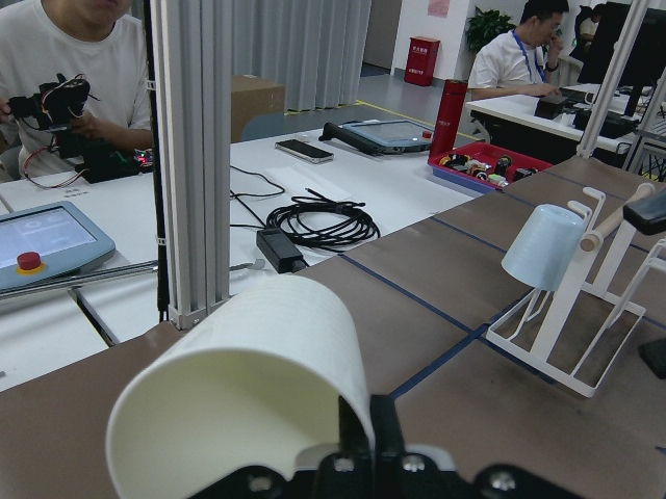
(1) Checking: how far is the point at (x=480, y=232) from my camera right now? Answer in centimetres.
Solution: Around 86.0cm.
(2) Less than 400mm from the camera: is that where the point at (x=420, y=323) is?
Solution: No
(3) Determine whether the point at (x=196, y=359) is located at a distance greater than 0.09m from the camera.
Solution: Yes
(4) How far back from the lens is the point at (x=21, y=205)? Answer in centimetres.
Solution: The point at (x=21, y=205) sits about 91.7cm away.
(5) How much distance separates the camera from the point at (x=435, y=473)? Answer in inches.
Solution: I'd say 4.4in.
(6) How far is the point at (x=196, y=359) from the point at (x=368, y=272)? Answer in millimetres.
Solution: About 524mm, straight-line.
